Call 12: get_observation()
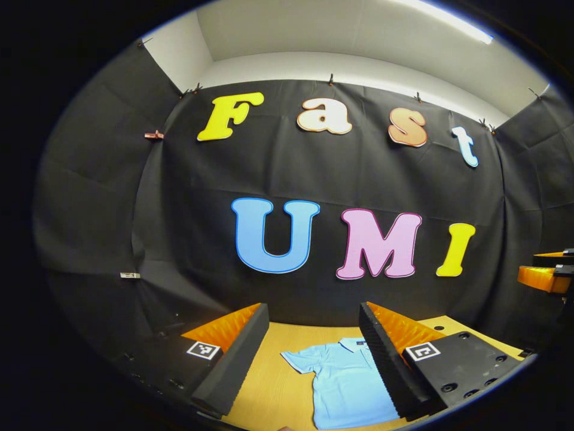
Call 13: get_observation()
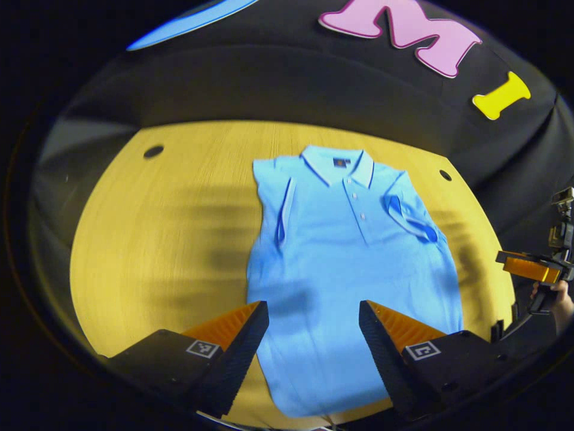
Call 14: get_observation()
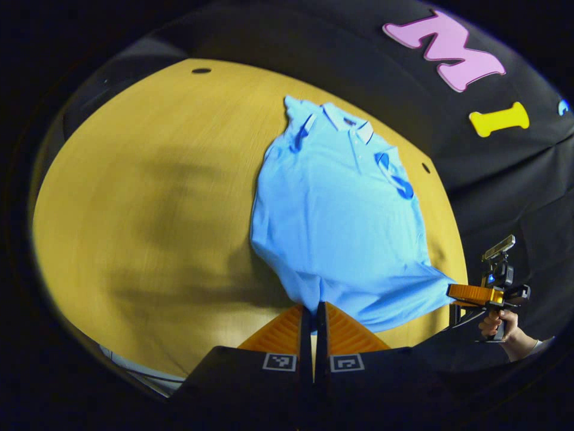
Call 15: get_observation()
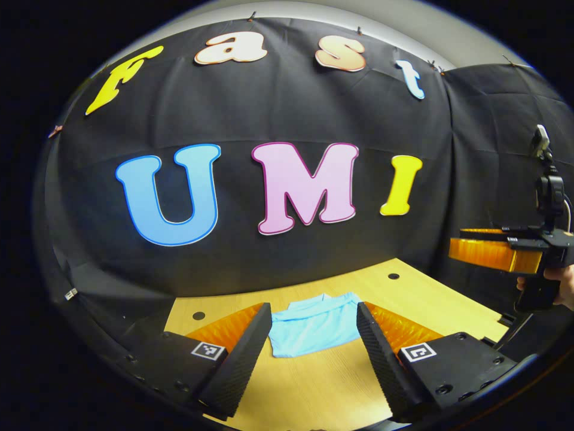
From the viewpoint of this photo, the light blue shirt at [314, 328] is 0.509 metres away.
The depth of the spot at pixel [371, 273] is 0.796 metres.
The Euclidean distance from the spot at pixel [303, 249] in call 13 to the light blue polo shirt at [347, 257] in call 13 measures 0.067 metres.
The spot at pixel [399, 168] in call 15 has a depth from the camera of 0.637 metres.
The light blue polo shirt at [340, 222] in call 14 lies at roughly 0.271 metres from the camera.
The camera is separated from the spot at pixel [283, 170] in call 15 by 0.545 metres.
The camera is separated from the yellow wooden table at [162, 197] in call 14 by 0.190 metres.
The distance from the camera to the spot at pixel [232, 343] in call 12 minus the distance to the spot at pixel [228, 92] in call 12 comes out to -0.709 metres.
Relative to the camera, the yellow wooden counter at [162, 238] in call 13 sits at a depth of 0.255 metres.
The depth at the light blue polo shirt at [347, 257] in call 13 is 0.264 metres.
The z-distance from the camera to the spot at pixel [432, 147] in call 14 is 0.586 metres.
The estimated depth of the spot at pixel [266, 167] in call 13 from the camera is 0.361 metres.
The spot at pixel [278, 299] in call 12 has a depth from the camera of 0.745 metres.
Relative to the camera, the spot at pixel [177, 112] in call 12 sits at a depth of 0.829 metres.
